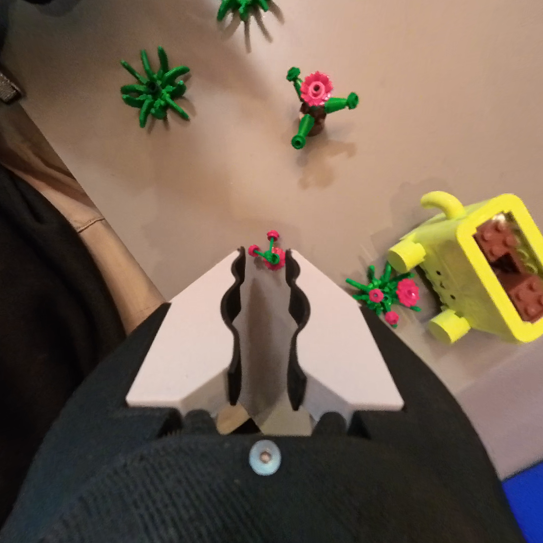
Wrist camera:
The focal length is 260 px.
Q1. which is nearer, the spot at pixel [184, 313] or the spot at pixel [391, 276]
A1. the spot at pixel [184, 313]

Q2. The spot at pixel [184, 208] — depth, in millimeters?
A2. 176 millimetres

Q3. Depth to the spot at pixel [466, 44], please. (in millimeters)
A3. 152 millimetres

Q4. Estimate how far from the lens the spot at pixel [3, 6] is. (in millimeters)
A4. 172 millimetres

